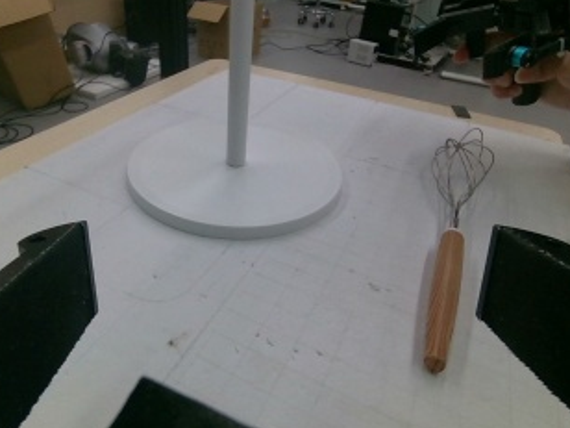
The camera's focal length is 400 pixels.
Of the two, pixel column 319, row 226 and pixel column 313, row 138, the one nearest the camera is pixel column 319, row 226.
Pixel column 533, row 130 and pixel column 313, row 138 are thirteen inches apart.
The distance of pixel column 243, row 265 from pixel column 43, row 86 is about eighty-one inches.
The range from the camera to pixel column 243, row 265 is twelve inches.
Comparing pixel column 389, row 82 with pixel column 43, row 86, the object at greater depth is pixel column 389, row 82.
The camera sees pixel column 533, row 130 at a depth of twenty-four inches.
